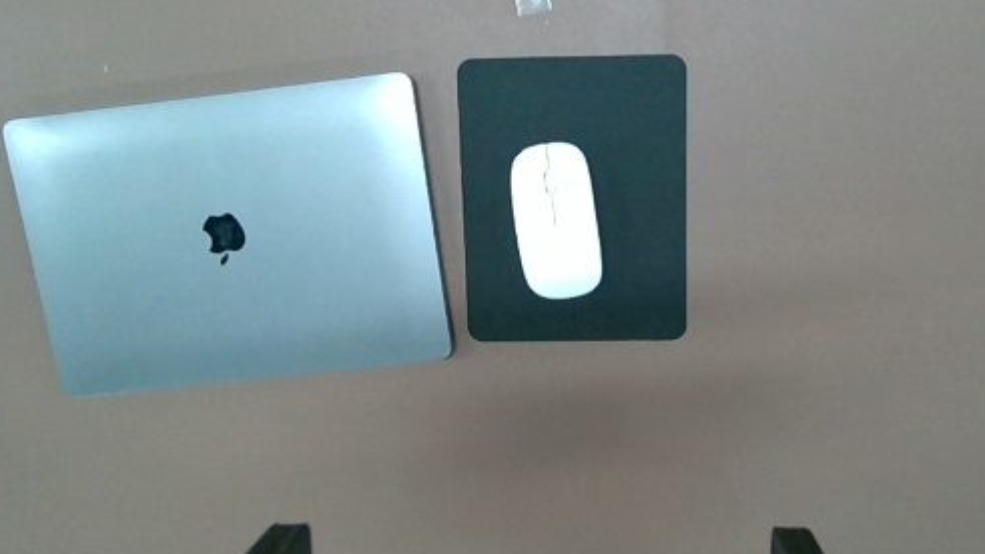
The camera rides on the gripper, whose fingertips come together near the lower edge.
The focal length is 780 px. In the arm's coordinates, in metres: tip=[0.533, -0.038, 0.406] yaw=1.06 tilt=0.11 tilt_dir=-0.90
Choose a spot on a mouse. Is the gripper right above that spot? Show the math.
Mouse: pixel (552, 193)
Where the gripper would land: (600, 231)
Gap right in the picture ≈ -0.033 m
Gap up in the picture ≈ 0.031 m
Picture right, in the arm's axes = (cos(yaw), sin(yaw)) = (cos(1.06), sin(1.06)) = (0.489, 0.872)
Picture up, in the arm's axes = (-sin(yaw), cos(yaw)) = (-0.872, 0.489)
Move = gap right · picture right + gap up · picture up = -0.033 · (0.489, 0.872) + 0.031 · (-0.872, 0.489) = (-0.043, -0.014) m
Target = tip + move = (0.533, -0.038) + (-0.043, -0.014) = (0.490, -0.052) m
Length of the move = √((-0.043)² + (-0.014)²) = 0.045 m
Lined up (within 0.02 m)? 0.045 ≥ 0.02, so no
